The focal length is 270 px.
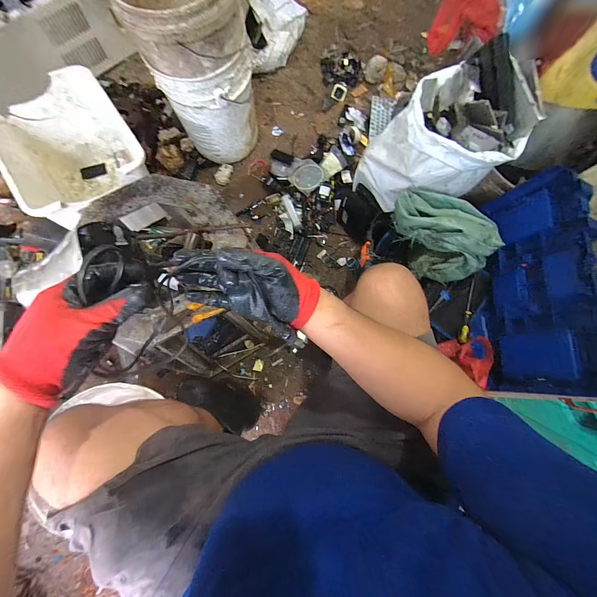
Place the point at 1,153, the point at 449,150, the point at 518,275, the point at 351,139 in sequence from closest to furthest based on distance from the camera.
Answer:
the point at 449,150 → the point at 518,275 → the point at 1,153 → the point at 351,139

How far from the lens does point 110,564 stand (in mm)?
342

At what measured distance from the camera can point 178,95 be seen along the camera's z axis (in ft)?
2.557

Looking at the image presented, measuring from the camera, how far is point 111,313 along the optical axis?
267 millimetres

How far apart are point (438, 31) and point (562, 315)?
2.817ft

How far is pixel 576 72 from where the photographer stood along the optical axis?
55.0cm

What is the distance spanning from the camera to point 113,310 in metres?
0.268

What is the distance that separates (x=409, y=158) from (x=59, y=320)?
27.33 inches

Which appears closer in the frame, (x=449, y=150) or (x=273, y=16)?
(x=449, y=150)

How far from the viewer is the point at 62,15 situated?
96.2cm

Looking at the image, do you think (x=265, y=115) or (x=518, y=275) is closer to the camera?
(x=518, y=275)

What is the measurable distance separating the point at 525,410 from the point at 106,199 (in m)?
1.206

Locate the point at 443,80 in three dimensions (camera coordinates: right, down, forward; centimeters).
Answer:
(35.0, -52.6, 65.6)

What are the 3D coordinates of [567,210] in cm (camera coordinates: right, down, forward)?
(54.8, -18.0, 55.3)

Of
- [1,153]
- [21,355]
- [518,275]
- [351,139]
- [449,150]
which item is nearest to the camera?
[21,355]

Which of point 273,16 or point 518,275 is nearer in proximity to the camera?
point 518,275

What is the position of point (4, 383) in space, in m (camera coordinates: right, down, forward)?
(-0.247, 0.071, 0.229)

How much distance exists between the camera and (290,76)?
117.3 cm

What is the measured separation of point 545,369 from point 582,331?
0.338 feet

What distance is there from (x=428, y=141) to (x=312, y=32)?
1117 millimetres

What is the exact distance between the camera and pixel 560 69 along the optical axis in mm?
558

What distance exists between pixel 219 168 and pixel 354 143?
54.3cm

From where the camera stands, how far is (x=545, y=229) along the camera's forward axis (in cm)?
59.1
